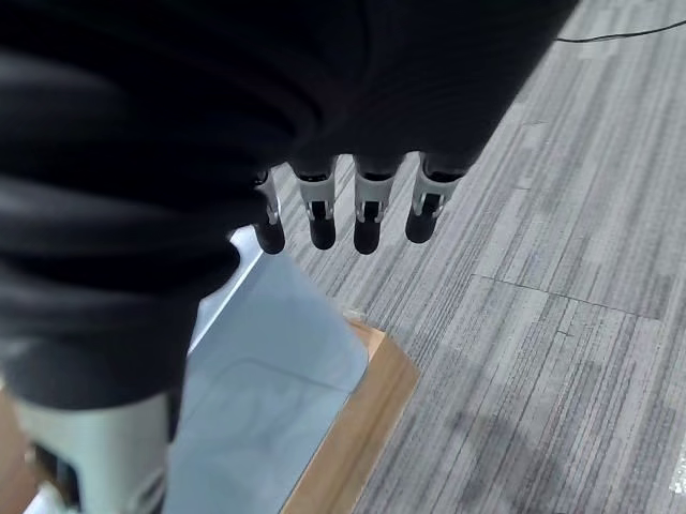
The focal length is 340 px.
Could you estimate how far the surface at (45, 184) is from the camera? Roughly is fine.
68 millimetres
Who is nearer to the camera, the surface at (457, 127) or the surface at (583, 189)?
The surface at (457, 127)
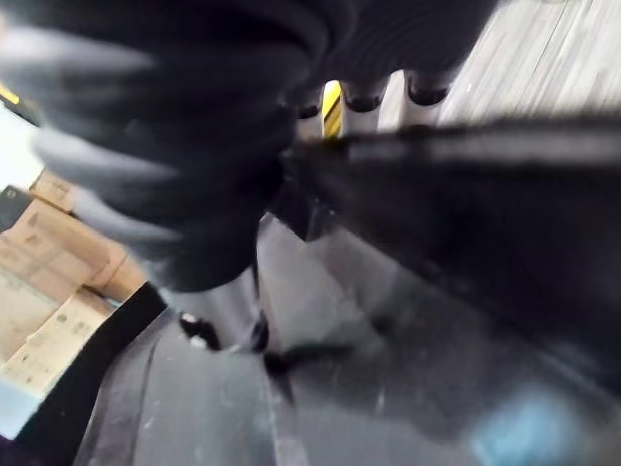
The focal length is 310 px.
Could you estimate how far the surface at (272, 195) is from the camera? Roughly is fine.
79 millimetres
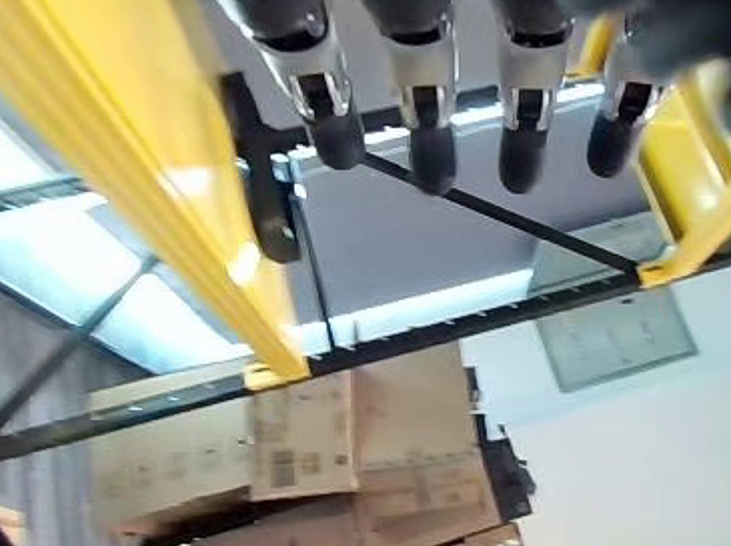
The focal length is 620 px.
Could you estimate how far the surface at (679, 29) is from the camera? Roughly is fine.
61 millimetres
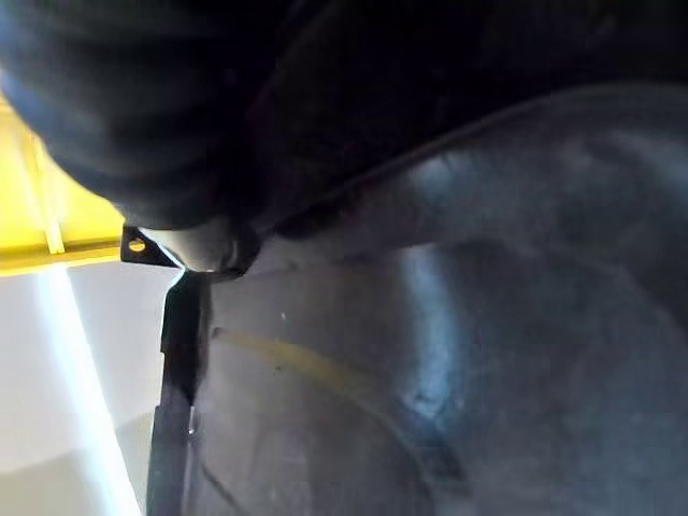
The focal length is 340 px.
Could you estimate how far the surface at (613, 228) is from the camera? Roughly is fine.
55 millimetres
